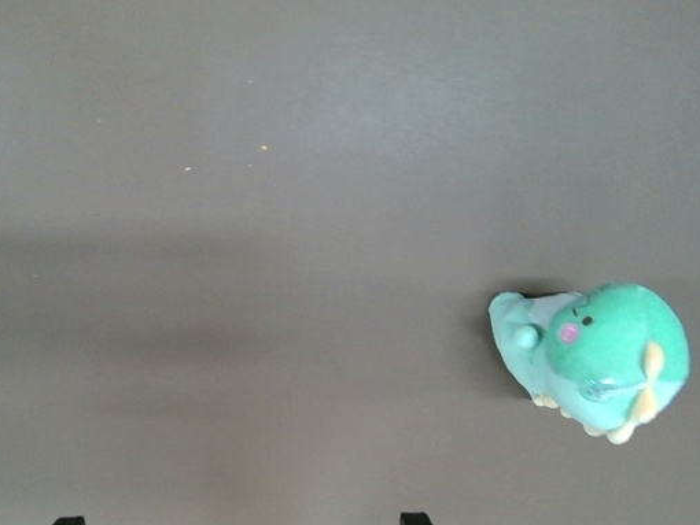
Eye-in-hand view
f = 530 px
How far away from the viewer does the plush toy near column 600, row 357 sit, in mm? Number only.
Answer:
423
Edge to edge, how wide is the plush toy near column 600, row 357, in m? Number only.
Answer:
0.161
